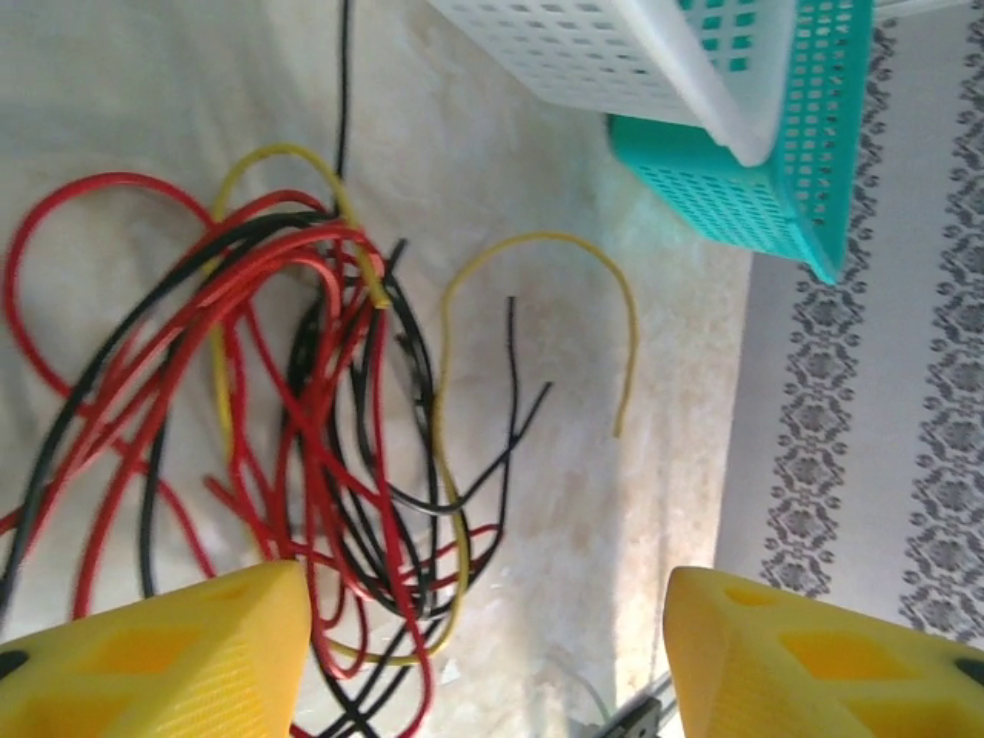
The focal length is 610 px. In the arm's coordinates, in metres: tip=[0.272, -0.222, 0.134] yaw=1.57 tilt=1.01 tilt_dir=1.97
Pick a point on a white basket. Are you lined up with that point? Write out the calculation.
White basket: pixel (692, 62)
Where the gripper would land if it went straight down: (119, 469)
Gap right in the image ≈ 0.120 m
Gap up in the image ≈ 0.118 m
Image right, in the arm's axes = (cos(yaw), sin(yaw)) = (cos(1.57), sin(1.57)) = (0.001, 1.000)
Image up, in the arm's axes = (-sin(yaw), cos(yaw)) = (-1.000, 0.001)
Move = gap right × image right + gap up × image up = 0.120 × (0.001, 1.000) + 0.118 × (-1.000, 0.001) = (-0.118, 0.120) m
Target = tip + move = (0.272, -0.222) + (-0.118, 0.120) = (0.154, -0.102) m
Distance to move = √((-0.118)² + 0.120²) = 0.168 m
Lined up (within 0.02 m)? 0.168 ≥ 0.02, so no
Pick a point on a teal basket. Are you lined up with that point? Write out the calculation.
Teal basket: pixel (784, 206)
Where the gripper would land if it went straight down: (119, 469)
Gap right in the image ≈ 0.278 m
Gap up in the image ≈ 0.095 m
Image right, in the arm's axes = (cos(yaw), sin(yaw)) = (cos(1.57), sin(1.57)) = (0.001, 1.000)
Image up, in the arm's axes = (-sin(yaw), cos(yaw)) = (-1.000, 0.001)
Move = gap right × image right + gap up × image up = 0.278 × (0.001, 1.000) + 0.095 × (-1.000, 0.001) = (-0.095, 0.278) m
Target = tip + move = (0.272, -0.222) + (-0.095, 0.278) = (0.177, 0.056) m
Distance to move = √((-0.095)² + 0.278²) = 0.294 m
Lined up (within 0.02 m)? 0.294 ≥ 0.02, so no
